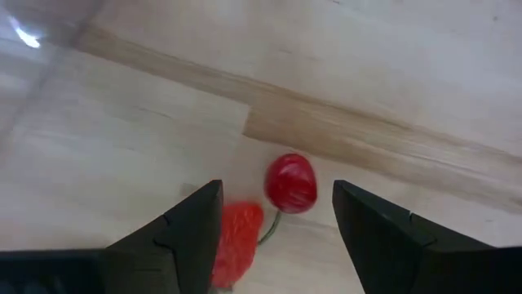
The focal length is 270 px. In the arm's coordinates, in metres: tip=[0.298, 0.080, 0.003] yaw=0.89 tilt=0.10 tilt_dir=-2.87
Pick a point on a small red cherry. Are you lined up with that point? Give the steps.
Small red cherry: at (291, 181)
Going straight down, the gripper lands at: (286, 192)
Offset right in the picture ≈ 0.002 m
Offset up in the picture ≈ 0.004 m
Picture right, in the arm's axes = (cos(yaw), sin(yaw)) = (cos(0.89), sin(0.89)) = (0.629, 0.777)
Picture up, in the arm's axes = (-sin(yaw), cos(yaw)) = (-0.777, 0.629)
Move = offset right · picture right + offset up · picture up = 0.002 · (0.629, 0.777) + 0.004 · (-0.777, 0.629) = (-0.002, 0.004) m
Goal = tip + move = (0.298, 0.080) + (-0.002, 0.004) = (0.296, 0.084) m
Length of the move = √((-0.002)² + 0.004²) = 0.004 m
Lined up (within 0.02 m)? 0.004 < 0.02, so yes
